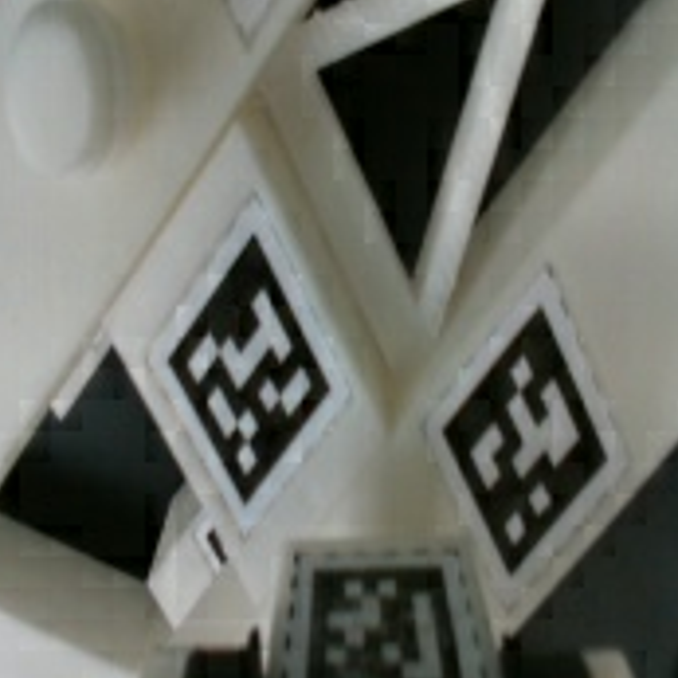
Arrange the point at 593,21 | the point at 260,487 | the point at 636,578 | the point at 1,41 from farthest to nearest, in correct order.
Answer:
the point at 636,578 > the point at 593,21 > the point at 260,487 > the point at 1,41

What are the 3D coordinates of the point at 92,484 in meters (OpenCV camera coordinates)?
(-0.086, 0.028, 0.216)

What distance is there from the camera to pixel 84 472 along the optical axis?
21.5 cm

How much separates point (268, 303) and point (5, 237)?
44 mm

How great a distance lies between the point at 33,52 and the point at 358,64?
11.5cm

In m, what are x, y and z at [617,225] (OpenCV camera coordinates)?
(0.050, -0.012, 0.112)

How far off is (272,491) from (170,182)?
0.126 feet

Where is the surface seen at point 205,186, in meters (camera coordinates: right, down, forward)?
(-0.022, -0.014, 0.103)

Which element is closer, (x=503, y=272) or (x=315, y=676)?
(x=315, y=676)

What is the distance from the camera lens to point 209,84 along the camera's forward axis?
98mm

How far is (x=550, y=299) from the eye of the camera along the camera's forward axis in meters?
0.115

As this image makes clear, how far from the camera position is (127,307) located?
4.31 inches

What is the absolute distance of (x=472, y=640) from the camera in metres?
0.082

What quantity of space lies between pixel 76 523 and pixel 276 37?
0.524ft

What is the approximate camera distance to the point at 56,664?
18.9 cm

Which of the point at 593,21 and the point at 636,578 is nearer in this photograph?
the point at 593,21

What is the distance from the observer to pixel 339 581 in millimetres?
88

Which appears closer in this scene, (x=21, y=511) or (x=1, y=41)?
(x=1, y=41)

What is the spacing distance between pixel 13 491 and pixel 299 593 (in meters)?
0.171

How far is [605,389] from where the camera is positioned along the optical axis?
0.117 m

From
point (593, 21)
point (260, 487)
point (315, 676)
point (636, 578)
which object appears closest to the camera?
point (315, 676)

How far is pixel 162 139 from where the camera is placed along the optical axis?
0.099 meters

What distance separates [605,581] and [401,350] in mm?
148
